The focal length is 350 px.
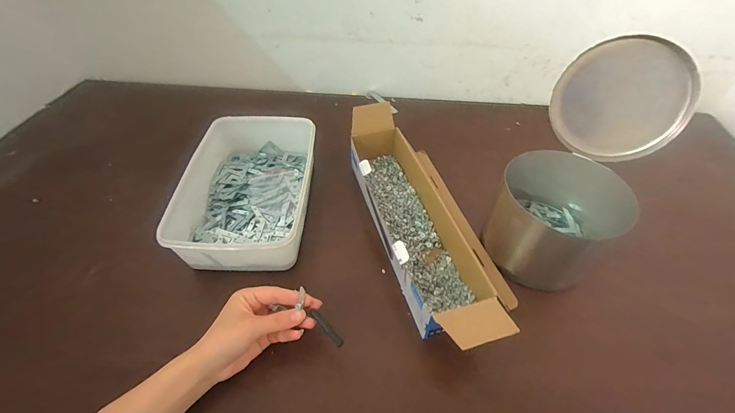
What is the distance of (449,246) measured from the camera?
1.641 feet

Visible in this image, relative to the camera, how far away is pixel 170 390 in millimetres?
334

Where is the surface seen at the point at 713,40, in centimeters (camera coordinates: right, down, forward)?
(66.6, -31.9, 66.5)

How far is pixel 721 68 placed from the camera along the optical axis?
0.71 metres

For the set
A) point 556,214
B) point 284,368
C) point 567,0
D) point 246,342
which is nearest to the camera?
point 246,342

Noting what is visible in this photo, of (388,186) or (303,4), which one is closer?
(388,186)

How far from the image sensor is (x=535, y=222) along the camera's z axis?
44.1cm

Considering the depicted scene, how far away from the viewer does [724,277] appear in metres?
0.49

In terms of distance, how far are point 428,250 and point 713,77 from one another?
2.544ft

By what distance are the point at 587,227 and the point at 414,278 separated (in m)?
0.27

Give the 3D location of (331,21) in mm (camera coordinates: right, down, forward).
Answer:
(-76, -396, 741)

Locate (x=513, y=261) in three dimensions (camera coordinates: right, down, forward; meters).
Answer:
(0.201, 0.075, 0.475)

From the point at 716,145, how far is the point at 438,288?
2.228 ft

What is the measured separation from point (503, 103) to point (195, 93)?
28.68 inches

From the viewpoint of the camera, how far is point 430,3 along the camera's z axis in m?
0.68

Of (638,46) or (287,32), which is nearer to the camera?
(638,46)

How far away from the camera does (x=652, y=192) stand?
593mm

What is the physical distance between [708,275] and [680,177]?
21.5 cm

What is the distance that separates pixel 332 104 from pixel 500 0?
398mm

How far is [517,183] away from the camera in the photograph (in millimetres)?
557

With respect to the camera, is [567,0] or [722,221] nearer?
[722,221]

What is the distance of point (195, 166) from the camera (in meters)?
0.53

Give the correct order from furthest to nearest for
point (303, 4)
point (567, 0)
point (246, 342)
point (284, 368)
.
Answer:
point (303, 4) > point (567, 0) > point (284, 368) > point (246, 342)
